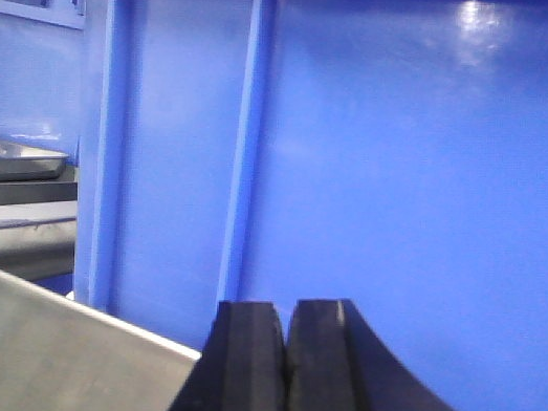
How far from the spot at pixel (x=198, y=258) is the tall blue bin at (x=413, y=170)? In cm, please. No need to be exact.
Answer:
My estimate is 10 cm.
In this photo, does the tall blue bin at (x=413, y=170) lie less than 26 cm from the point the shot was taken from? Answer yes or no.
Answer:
Yes
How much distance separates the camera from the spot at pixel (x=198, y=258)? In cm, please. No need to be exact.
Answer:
That's 21 cm.
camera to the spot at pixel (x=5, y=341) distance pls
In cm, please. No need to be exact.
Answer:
25 cm, roughly.
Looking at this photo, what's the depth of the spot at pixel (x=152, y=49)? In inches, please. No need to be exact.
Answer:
Roughly 8 in from the viewpoint.
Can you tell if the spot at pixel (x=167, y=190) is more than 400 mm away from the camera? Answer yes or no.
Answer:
No
